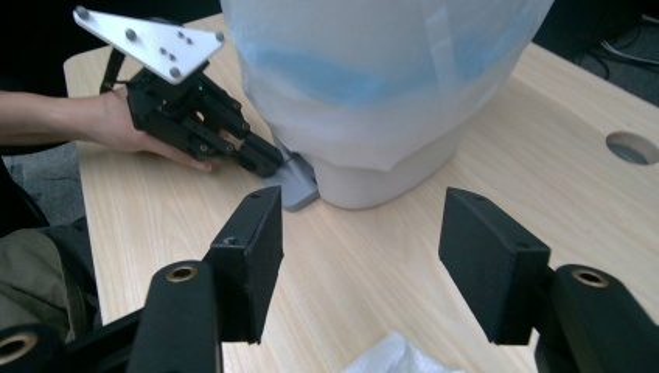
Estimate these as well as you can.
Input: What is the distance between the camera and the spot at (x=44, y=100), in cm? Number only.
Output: 30.3
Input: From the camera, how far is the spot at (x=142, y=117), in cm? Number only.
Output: 26.9
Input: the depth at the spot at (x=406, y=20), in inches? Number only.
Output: 6.3
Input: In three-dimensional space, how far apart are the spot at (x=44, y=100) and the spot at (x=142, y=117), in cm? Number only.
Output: 11.5
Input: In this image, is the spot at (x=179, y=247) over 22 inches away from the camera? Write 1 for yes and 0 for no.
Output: 0
